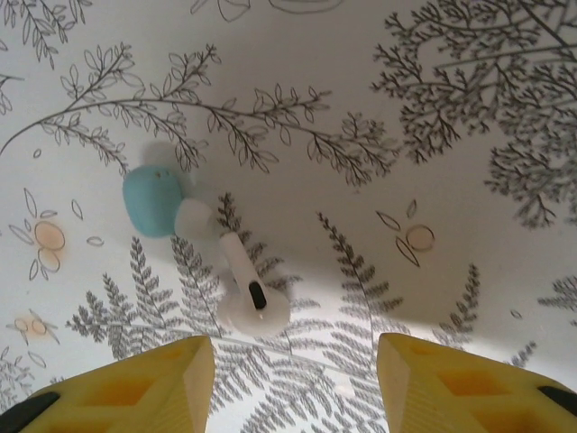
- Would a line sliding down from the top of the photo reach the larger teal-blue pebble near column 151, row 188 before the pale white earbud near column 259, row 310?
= yes
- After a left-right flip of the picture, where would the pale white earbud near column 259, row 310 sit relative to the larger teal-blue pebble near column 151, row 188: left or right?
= left
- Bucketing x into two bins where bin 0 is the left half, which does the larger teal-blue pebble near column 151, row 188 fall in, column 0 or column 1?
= column 0
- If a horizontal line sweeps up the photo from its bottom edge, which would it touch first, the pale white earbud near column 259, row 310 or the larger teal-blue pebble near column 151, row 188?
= the pale white earbud
